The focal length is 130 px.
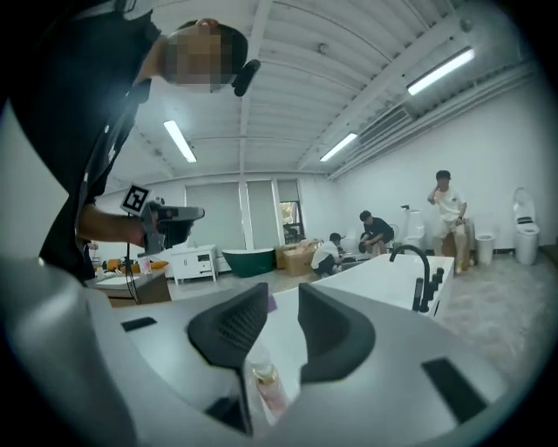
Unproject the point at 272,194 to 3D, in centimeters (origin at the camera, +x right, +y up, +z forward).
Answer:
(-25.7, 81.3, 400.3)

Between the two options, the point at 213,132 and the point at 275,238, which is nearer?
the point at 213,132

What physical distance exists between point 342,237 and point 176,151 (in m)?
5.401

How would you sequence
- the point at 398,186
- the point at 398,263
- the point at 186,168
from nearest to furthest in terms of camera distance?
1. the point at 398,263
2. the point at 398,186
3. the point at 186,168

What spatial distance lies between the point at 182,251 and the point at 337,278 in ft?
10.549

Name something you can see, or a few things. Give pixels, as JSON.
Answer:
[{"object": "black faucet", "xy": [426, 271]}, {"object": "bottle", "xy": [262, 384]}]

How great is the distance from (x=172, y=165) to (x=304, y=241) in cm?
389.1

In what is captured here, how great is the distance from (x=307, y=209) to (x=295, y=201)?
0.498 m

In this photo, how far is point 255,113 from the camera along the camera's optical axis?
1815 millimetres

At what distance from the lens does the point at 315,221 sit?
424.1 cm

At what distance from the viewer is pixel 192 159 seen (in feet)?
7.239

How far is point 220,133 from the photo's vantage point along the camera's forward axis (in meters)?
2.121

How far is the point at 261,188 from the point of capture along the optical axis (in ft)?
12.917

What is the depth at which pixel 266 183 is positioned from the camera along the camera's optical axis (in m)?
3.995

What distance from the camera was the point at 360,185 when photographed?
11.626 ft

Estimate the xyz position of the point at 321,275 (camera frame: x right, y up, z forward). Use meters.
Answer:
(0.732, -0.992, 2.227)

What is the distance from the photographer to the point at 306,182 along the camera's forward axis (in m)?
4.346

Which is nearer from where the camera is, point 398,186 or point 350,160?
point 398,186
